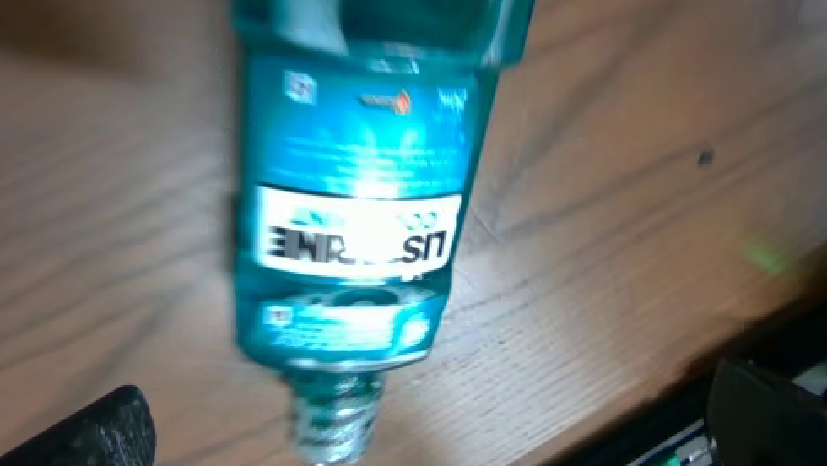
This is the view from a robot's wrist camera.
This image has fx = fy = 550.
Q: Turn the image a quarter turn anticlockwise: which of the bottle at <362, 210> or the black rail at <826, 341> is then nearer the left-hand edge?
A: The bottle.
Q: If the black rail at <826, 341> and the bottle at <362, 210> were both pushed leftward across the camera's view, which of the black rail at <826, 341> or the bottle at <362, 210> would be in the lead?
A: The bottle.
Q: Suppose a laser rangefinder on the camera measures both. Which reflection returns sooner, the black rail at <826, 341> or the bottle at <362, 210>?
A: The bottle.
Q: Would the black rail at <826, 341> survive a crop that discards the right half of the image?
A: No.
